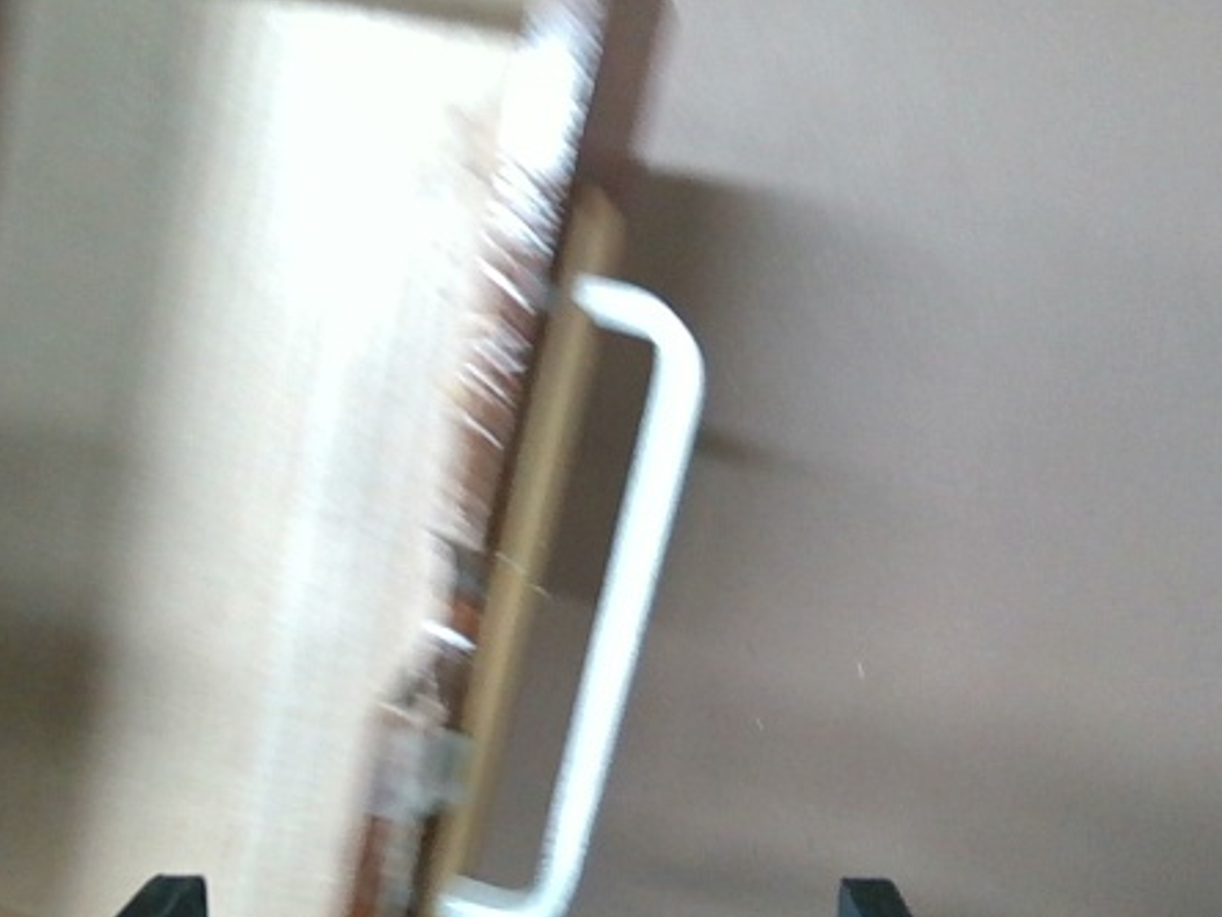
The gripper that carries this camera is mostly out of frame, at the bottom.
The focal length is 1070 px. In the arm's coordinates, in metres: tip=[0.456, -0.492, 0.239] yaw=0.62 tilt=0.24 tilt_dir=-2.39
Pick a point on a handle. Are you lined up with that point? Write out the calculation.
Handle: pixel (494, 910)
Spot straight below the gripper: (722, 592)
Error right in the picture ≈ -0.040 m
Error up in the picture ≈ -0.055 m
Picture right, in the arm's axes = (cos(yaw), sin(yaw)) = (cos(0.62), sin(0.62)) = (0.814, 0.581)
Picture up, in the arm's axes = (-sin(yaw), cos(yaw)) = (-0.581, 0.814)
Move = error right × picture right + error up × picture up = -0.040 × (0.814, 0.581) + (-0.055) × (-0.581, 0.814) = (-0.001, -0.068) m
Goal = tip + move = (0.456, -0.492) + (-0.001, -0.068) = (0.455, -0.560) m
Distance to move = √((-0.001)² + (-0.068)²) = 0.068 m
Lined up (within 0.02 m)? 0.068 ≥ 0.02, so no
